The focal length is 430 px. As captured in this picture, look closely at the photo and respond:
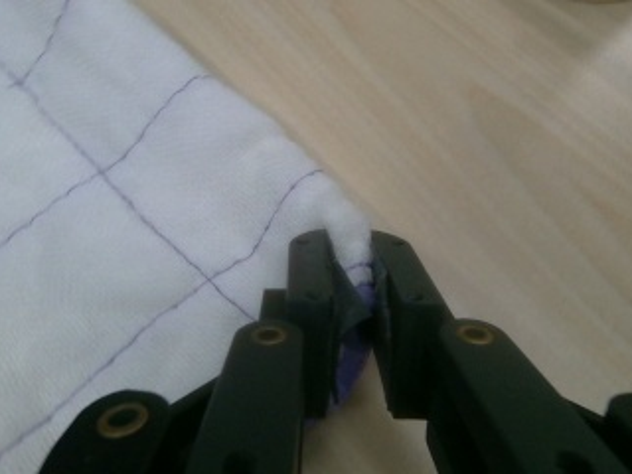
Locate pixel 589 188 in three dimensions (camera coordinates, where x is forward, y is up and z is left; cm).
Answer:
(12.7, 1.4, -8.0)

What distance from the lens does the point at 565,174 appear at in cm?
12.9

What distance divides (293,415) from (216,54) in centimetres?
12.9

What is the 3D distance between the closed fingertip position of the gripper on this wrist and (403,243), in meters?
0.024

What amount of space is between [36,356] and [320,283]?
72 mm

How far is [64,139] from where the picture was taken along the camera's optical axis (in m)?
0.133

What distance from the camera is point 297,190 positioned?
0.352ft

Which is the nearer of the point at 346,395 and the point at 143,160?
the point at 346,395

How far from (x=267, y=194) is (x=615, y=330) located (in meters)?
0.098

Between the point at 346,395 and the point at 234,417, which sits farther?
the point at 346,395

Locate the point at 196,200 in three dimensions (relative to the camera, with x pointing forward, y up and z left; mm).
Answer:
(117, 10, 33)

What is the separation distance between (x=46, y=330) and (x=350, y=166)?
0.303 feet

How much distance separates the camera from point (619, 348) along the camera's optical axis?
0.368 feet

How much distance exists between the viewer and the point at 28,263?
11.1 cm

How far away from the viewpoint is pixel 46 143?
0.132 meters

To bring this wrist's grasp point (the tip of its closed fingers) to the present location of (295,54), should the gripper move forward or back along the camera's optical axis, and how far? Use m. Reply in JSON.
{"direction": "forward", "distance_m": 0.033}

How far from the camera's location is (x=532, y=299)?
11.7cm

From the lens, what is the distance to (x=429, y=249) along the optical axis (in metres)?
0.122

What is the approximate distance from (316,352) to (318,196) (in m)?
0.042

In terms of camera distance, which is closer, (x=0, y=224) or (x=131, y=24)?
(x=0, y=224)

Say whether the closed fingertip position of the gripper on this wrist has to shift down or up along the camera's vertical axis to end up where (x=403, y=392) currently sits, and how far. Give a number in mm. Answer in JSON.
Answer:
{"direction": "down", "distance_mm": 21}

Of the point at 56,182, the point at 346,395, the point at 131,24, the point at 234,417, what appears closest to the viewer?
the point at 234,417

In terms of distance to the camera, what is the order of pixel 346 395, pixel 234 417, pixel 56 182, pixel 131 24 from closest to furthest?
pixel 234 417 → pixel 346 395 → pixel 56 182 → pixel 131 24

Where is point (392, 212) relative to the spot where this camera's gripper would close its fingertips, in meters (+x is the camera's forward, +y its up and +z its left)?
(0.013, 0.014, -0.016)

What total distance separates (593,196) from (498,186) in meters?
0.027

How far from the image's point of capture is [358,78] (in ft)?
0.465

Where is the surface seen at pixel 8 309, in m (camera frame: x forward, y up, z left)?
(0.106, -0.018, 0.078)
